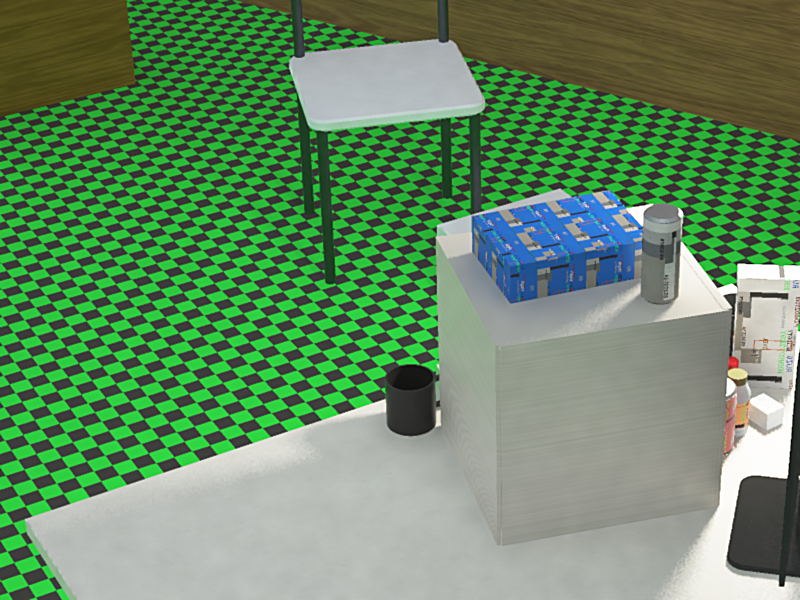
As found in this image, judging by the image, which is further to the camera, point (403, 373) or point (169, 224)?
point (169, 224)

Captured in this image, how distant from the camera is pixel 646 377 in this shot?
275.3 cm

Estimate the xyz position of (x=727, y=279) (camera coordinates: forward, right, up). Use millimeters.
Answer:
(5016, 823, 52)

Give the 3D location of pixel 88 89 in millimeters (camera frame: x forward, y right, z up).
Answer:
(6066, -947, 640)

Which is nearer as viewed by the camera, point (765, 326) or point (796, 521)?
point (796, 521)

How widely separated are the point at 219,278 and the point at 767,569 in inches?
101.15

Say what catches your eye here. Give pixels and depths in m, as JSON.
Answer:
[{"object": "box", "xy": [558, 246], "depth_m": 2.774}, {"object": "can", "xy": [661, 253], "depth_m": 2.702}]

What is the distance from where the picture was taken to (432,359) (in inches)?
186.70

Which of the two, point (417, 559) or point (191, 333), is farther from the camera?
point (191, 333)

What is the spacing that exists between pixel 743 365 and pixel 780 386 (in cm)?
7.0

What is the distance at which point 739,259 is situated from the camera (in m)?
5.099

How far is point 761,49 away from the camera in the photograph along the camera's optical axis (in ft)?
18.372

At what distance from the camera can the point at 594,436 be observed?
109.55 inches

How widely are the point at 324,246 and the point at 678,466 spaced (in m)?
2.269

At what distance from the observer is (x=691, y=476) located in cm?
286.2

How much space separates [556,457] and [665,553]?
0.690 feet

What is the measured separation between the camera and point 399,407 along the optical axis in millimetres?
3059

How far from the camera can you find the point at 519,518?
2823 mm
